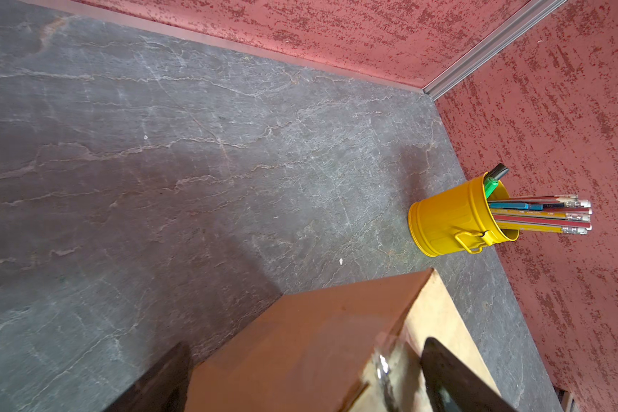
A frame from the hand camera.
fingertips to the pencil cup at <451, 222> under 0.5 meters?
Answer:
yes
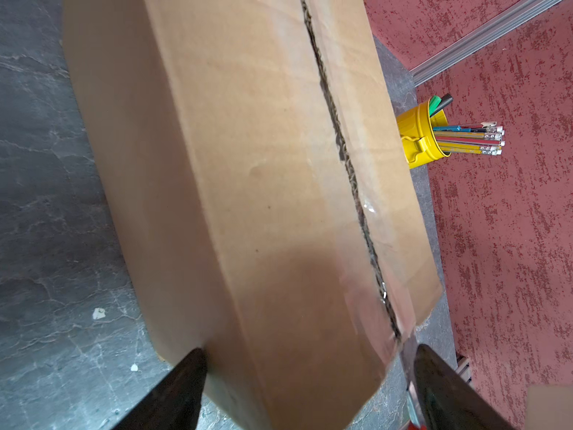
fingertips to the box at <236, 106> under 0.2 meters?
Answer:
yes
